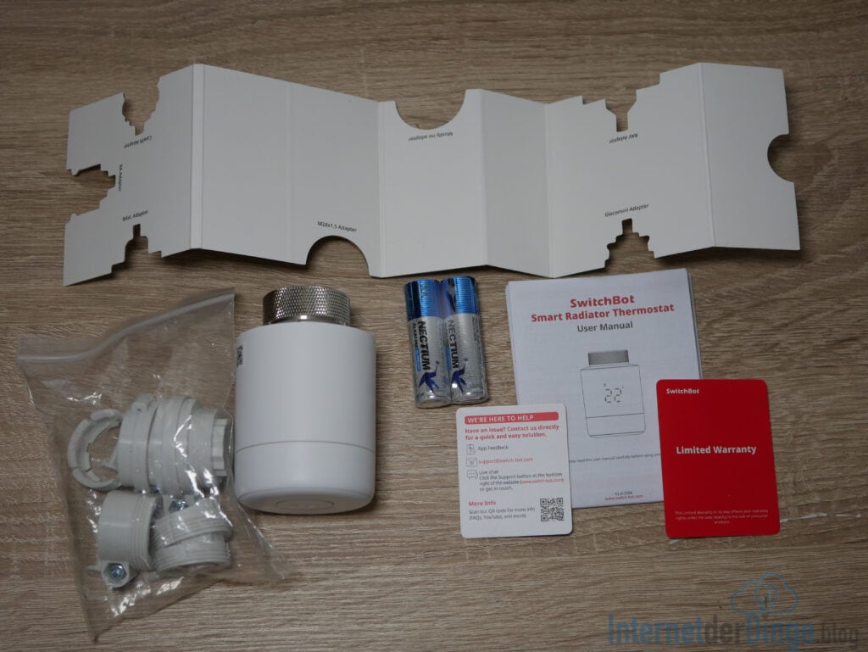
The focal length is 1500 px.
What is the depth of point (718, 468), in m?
0.596
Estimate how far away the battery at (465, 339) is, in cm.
60.2
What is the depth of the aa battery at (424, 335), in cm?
60.1
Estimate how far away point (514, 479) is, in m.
0.594
